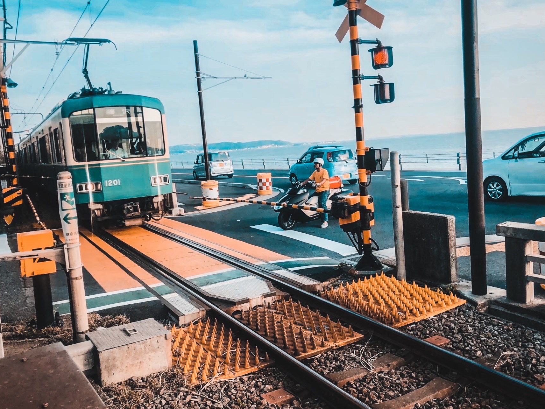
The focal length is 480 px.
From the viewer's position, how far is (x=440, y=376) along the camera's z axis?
162 inches

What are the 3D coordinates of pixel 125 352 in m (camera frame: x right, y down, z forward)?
(-1.31, 1.32, 4.34)

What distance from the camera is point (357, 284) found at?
6.40m

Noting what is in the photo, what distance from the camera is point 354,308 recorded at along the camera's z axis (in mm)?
5691

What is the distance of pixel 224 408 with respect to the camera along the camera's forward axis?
387cm

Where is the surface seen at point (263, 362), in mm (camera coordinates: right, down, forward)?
(-88, 1494, 4568)

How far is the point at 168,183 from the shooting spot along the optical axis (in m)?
13.0

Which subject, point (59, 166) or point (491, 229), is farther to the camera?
point (59, 166)

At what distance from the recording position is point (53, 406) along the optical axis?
305 cm

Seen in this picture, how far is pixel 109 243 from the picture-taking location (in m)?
11.0

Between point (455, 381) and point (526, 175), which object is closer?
point (455, 381)

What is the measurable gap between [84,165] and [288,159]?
74.1 ft

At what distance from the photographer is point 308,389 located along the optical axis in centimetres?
409

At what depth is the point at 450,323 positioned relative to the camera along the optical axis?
5163 millimetres

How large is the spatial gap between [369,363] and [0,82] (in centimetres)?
1694

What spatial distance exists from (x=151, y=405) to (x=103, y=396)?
45 centimetres

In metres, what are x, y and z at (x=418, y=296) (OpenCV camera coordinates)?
(1.79, 1.12, 5.88)

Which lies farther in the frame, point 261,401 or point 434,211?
point 434,211

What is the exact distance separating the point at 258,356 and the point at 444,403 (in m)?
1.73

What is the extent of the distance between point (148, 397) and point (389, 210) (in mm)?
10056

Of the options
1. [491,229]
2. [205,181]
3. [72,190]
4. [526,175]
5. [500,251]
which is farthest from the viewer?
[205,181]

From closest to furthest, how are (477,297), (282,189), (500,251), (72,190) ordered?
(72,190), (477,297), (500,251), (282,189)

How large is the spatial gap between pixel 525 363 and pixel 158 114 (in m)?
10.4
